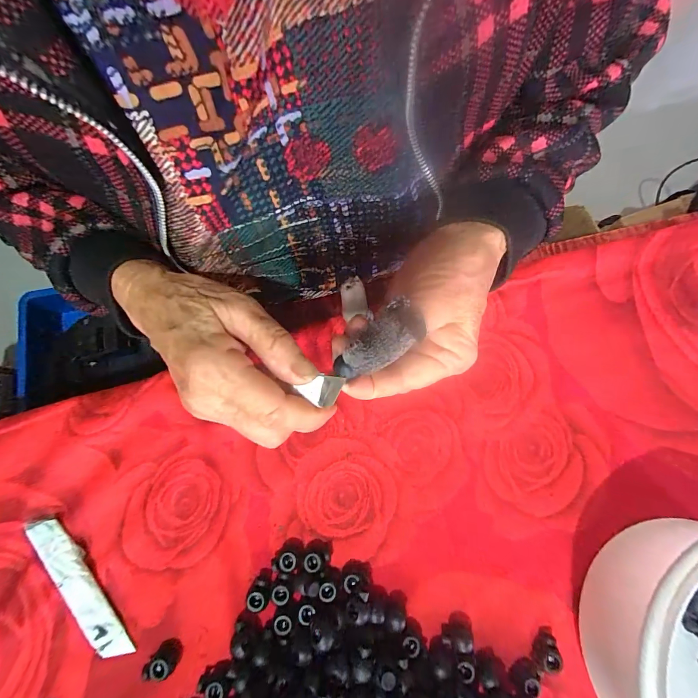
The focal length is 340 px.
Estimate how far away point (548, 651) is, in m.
0.21
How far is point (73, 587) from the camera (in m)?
0.21
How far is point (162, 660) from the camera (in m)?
0.20
